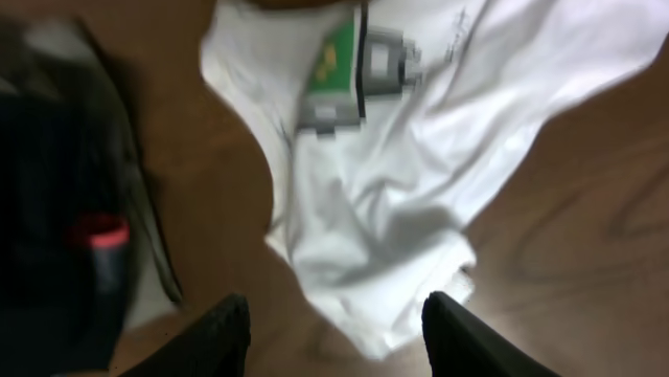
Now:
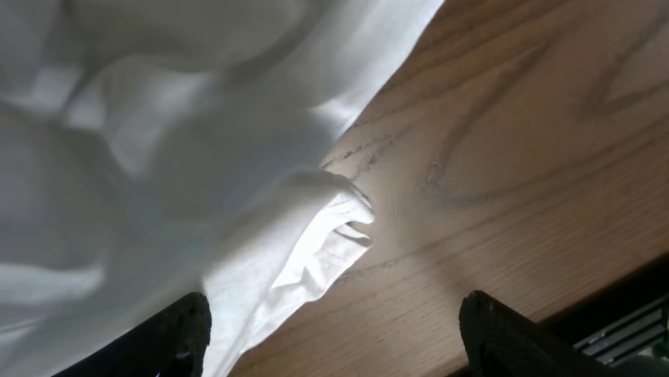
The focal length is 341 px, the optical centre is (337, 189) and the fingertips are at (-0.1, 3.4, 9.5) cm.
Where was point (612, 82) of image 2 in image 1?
[627, 216]
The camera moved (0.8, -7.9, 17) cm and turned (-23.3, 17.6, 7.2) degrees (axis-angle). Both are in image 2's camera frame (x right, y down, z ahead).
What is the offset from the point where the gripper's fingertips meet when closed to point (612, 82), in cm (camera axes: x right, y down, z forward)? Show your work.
In image 1: (627, 216)
Lens distortion: small
Corrected for the turn = (627, 216) rotated by (23.3, -17.6, -7.2) degrees = (485, 53)
Disparity in x = 485 - 612 = -127 px
Pixels from centre = 485 - 337 = 148 px
Depth = (focal length * move right - pixels from centre * move ahead) / disparity = (341 * 0.8 - 148 * 17) / (-127) = (272.8 - 2516) / (-127) = -2243.2 / (-127) = 17.7 cm
Right of the camera ~ 14.5 cm
Down from the camera ~ -5.6 cm
From the fingertips = (right, down, depth) - fingertips = (14.5, -5.6, 17.7) - (-0.1, 3.4, 9.5) = (14.6, -9.0, 8.2) cm
Would the fingertips close on that exact spot? no
